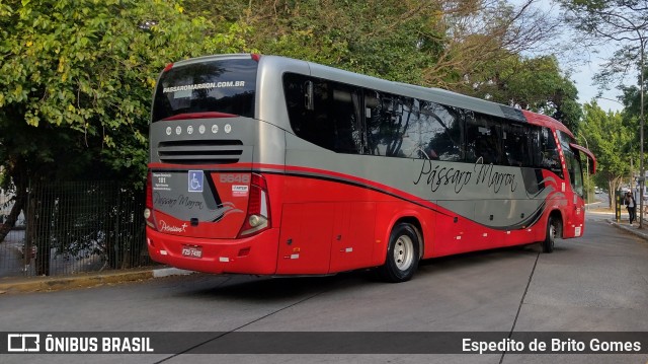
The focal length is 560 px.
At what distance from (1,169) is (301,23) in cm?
894

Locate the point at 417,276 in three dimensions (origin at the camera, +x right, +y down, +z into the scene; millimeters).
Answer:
(1760, 1769, 10586)

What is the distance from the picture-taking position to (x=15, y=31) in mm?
8477

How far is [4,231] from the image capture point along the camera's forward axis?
36.2 feet

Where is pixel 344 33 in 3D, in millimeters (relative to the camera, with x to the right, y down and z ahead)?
(611, -4350, 16578)

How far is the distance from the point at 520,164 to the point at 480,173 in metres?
2.10

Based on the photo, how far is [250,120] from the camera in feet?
24.5

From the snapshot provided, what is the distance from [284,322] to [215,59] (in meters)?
3.86

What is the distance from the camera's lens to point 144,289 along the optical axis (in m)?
9.20

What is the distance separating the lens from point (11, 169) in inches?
431

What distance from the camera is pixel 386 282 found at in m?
9.71

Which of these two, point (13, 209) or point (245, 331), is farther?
point (13, 209)

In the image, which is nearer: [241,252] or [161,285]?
[241,252]

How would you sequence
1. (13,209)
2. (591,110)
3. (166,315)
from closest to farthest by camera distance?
(166,315) < (13,209) < (591,110)

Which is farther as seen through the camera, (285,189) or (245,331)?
(285,189)

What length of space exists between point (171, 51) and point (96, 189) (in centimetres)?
343

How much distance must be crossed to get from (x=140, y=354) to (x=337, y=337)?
6.69 feet

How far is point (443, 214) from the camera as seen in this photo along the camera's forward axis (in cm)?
1078

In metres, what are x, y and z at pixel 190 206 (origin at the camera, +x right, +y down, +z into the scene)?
(-1.88, 0.34, 7.97)

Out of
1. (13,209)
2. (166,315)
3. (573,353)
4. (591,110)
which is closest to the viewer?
(573,353)

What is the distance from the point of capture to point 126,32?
869cm

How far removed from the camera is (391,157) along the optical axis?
952 centimetres

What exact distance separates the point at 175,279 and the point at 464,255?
7.26 m
